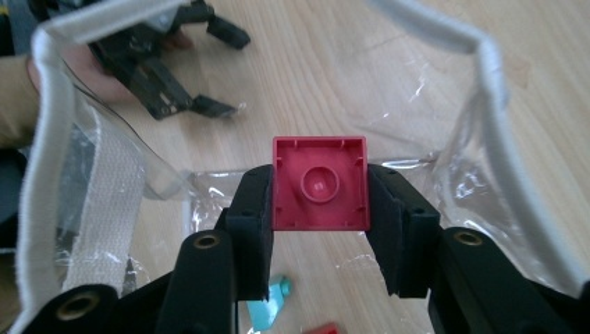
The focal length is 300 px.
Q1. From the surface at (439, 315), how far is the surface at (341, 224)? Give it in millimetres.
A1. That's roughly 39 millimetres.

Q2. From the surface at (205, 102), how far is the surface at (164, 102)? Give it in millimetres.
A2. That's roughly 34 millimetres.

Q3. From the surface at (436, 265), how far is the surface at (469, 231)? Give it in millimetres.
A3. That's roughly 11 millimetres.

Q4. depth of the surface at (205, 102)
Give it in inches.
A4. Somewhere near 10.6 inches.

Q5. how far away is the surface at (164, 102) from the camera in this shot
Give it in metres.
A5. About 0.251 metres from the camera.

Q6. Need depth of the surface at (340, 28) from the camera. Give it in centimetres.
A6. That's 32.0 centimetres.

